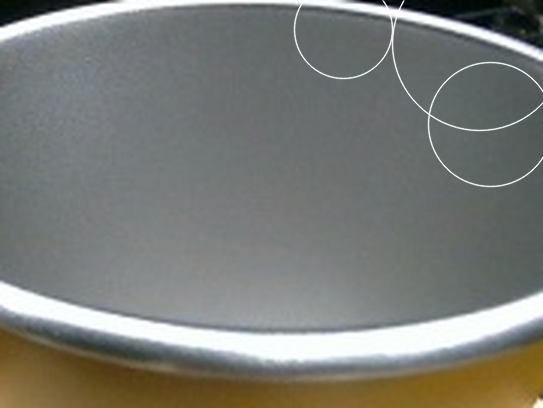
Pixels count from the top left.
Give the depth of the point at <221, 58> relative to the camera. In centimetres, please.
Approx. 9.4 cm.

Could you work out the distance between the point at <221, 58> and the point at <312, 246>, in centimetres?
Approx. 3.0 cm.

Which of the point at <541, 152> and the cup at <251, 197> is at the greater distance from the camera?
The cup at <251, 197>.

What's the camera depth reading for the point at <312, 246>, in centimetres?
Approx. 9.9 cm.

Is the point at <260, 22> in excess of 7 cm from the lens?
Yes.

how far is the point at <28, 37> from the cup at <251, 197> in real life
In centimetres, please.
Approx. 4.0 cm.

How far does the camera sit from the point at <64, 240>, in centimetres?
Approx. 8.8 cm.

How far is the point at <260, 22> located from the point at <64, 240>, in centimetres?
Approx. 4.1 cm.

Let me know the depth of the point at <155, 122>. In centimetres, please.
Approx. 9.4 cm.

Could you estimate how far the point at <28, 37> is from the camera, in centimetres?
Approx. 8.1 cm.

